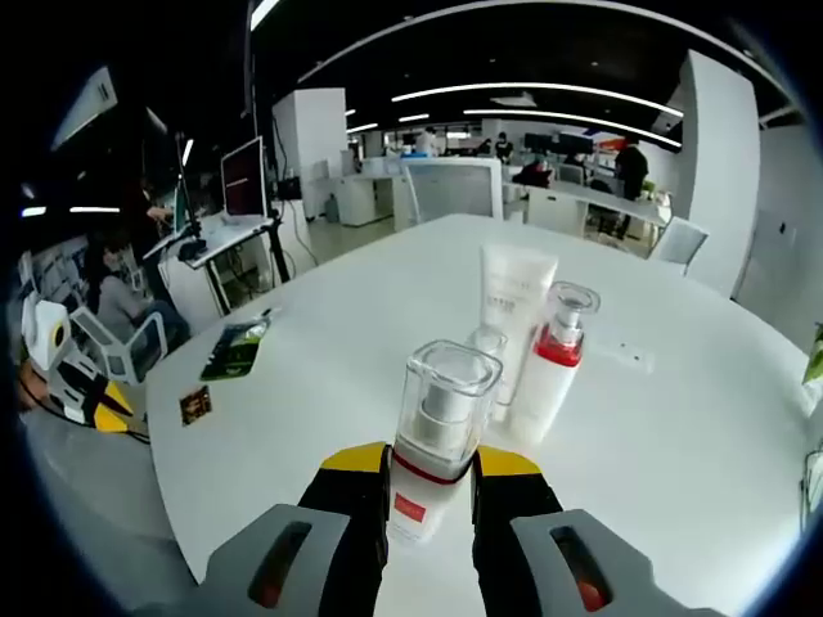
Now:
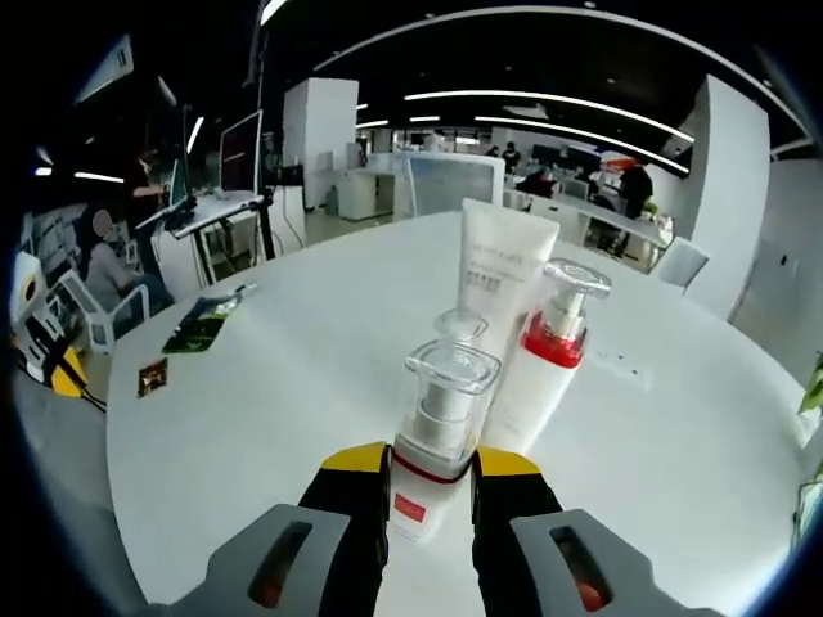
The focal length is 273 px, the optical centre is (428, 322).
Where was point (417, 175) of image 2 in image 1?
[415, 179]
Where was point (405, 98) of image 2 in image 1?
[392, 99]
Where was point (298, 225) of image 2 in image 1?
[306, 239]
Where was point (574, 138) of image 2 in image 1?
[564, 122]
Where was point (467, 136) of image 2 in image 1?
[458, 131]
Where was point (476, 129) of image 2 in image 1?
[466, 122]
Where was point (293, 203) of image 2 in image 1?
[299, 219]
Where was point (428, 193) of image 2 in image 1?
[427, 194]
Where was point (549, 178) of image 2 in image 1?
[544, 167]
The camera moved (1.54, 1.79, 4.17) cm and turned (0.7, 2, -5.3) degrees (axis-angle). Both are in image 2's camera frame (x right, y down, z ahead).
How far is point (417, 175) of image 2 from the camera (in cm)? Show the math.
In image 1: (415, 179)
Lens distortion: too large to triangulate
Estimated depth: about 104.3 cm
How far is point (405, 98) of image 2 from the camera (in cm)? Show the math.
In image 1: (392, 99)
Lens distortion: too large to triangulate
Estimated depth: about 416.9 cm
